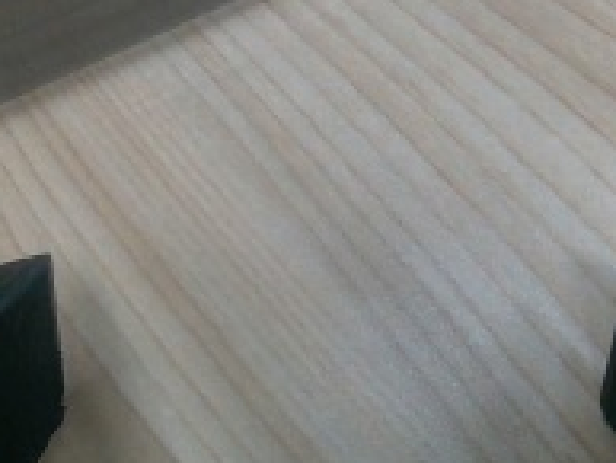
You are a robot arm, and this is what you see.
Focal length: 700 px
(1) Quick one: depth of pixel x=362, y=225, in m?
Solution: 0.116 m
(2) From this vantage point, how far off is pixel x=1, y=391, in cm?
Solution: 7.1 cm
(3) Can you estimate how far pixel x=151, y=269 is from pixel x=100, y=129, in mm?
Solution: 30 mm
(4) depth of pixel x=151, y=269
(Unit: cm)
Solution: 10.9 cm
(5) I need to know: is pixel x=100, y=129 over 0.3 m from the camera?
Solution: nope
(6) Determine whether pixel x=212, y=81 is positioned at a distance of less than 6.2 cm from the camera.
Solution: nope
